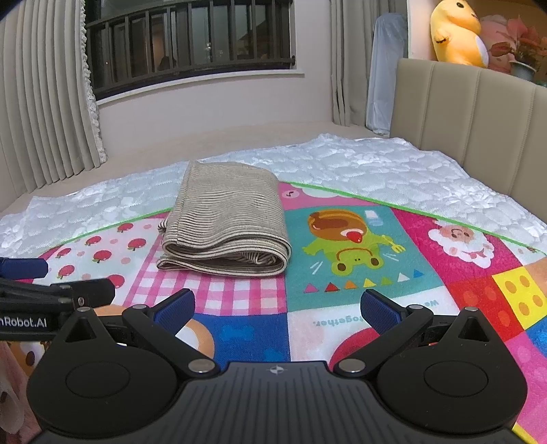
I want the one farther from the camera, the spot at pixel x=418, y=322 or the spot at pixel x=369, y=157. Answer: spot at pixel x=369, y=157
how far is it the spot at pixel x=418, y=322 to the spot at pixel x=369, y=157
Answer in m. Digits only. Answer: 0.633
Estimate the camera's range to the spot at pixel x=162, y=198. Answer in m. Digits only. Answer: 0.479
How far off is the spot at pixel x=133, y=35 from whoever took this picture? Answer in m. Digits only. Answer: 1.004
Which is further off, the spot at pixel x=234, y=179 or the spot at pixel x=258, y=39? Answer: spot at pixel x=258, y=39
